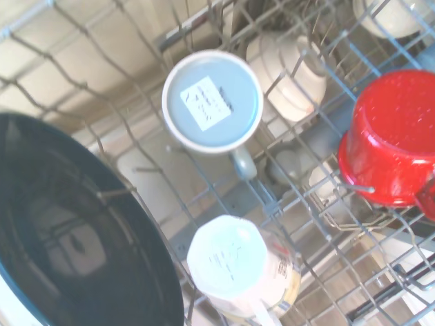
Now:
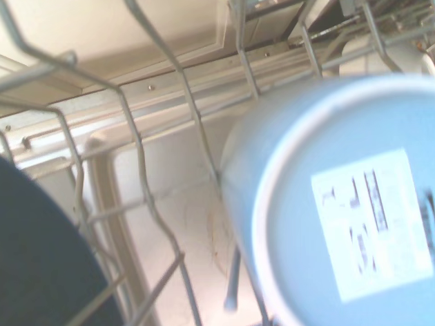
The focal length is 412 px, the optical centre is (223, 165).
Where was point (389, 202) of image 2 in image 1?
[208, 94]
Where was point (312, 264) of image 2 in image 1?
[188, 122]
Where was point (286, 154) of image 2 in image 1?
[168, 87]
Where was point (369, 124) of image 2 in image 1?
[193, 70]
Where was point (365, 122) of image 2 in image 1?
[192, 70]
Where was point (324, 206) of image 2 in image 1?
[187, 102]
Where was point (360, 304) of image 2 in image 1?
[209, 131]
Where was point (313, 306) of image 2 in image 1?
[193, 136]
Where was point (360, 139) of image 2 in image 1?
[192, 76]
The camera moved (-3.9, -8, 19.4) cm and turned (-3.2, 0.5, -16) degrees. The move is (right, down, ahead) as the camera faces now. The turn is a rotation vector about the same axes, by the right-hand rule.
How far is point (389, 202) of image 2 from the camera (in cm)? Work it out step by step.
Match in image 1: (208, 94)
Lens distortion: small
With the camera's turn undone = (208, 94) rotated by (3.2, -0.5, 16) degrees = (228, 68)
Shift in x = 228 - 389 = -161 px
Pixels from centre = 228 - 223 = 5 px
Depth = (focal length · move right - pixels from centre · move ahead) / shift = (412 · (-3.9) - 5 · 19.4) / (-161) = (-1606.8 - 97) / (-161) = -1703.8 / (-161) = 10.6 cm
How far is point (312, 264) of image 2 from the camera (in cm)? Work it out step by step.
Match in image 1: (188, 122)
Lens distortion: small
With the camera's turn undone = (188, 122) rotated by (3.2, -0.5, 16) degrees = (201, 90)
Shift in y = 90 - 264 = -174 px
Pixels from centre = 90 - 165 = -75 px
Depth = (focal length · move down - pixels from centre · move ahead) / shift = (412 · (-8) - (-75) · 19.4) / (-174) = (-3296 - (-1455)) / (-174) = -1841 / (-174) = 10.6 cm
